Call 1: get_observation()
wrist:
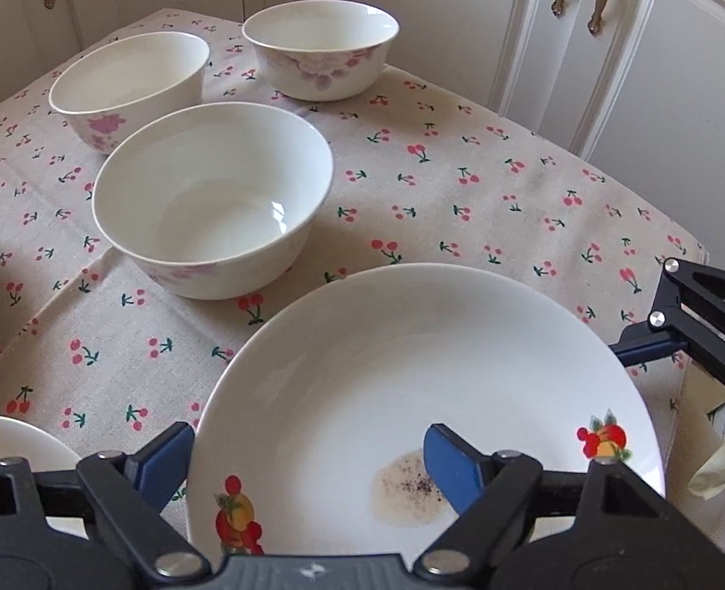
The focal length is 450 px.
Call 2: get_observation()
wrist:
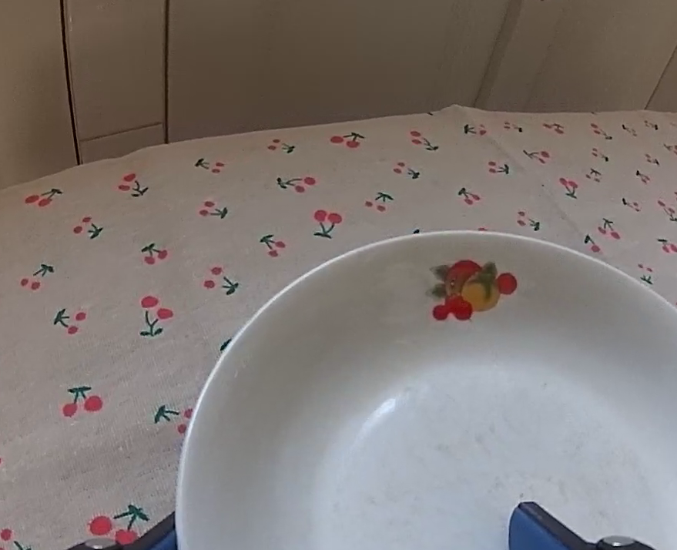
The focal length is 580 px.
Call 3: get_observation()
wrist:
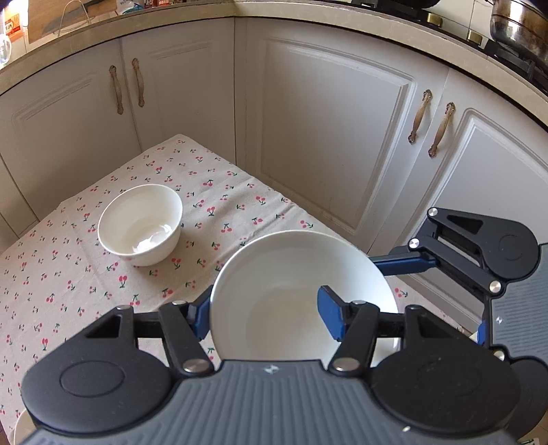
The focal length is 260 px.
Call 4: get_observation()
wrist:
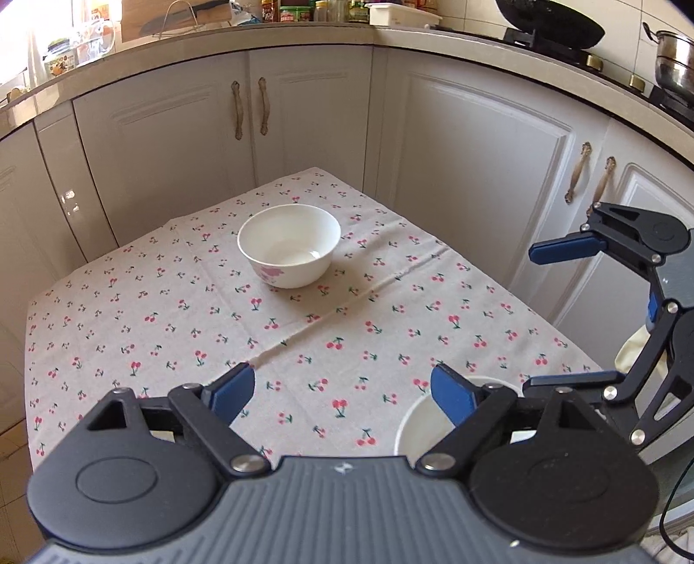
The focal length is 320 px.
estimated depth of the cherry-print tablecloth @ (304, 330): 31.6 centimetres
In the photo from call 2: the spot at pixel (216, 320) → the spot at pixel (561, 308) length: 12.2 centimetres
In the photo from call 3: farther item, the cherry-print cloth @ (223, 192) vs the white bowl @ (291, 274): The cherry-print cloth
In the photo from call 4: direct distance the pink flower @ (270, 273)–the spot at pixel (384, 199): 77.2 centimetres
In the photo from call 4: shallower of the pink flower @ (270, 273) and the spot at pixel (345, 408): The spot at pixel (345, 408)
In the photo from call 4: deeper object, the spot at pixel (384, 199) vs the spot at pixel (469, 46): The spot at pixel (384, 199)
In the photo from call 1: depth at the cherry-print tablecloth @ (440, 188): 26.9 centimetres
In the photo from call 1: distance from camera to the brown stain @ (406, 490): 15.3 centimetres
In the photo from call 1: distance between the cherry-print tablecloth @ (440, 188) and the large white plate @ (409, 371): 13.6 centimetres
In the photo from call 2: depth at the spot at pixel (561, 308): 18.8 centimetres
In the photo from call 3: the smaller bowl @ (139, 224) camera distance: 32.0 centimetres
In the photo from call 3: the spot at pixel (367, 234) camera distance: 79.6 centimetres
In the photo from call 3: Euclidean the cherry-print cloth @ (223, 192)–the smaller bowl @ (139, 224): 13.3 centimetres
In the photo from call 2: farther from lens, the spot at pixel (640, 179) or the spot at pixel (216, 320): The spot at pixel (640, 179)
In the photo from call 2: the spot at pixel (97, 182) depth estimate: 24.6 centimetres
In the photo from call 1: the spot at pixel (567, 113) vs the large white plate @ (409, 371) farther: The spot at pixel (567, 113)
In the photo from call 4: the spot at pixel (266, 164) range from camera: 76.3 centimetres
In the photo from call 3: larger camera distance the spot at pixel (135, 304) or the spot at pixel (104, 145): The spot at pixel (104, 145)
